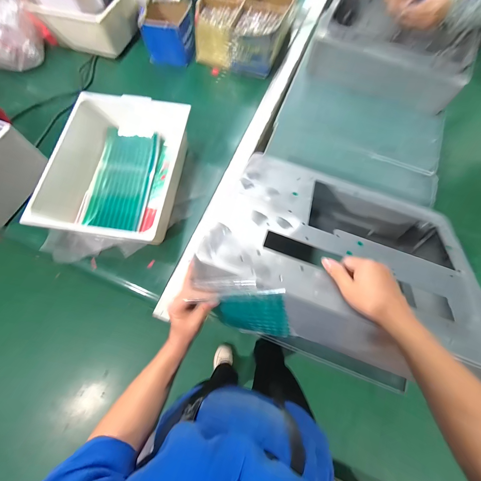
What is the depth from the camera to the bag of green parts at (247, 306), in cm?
36.5
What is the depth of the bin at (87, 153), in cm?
58.9
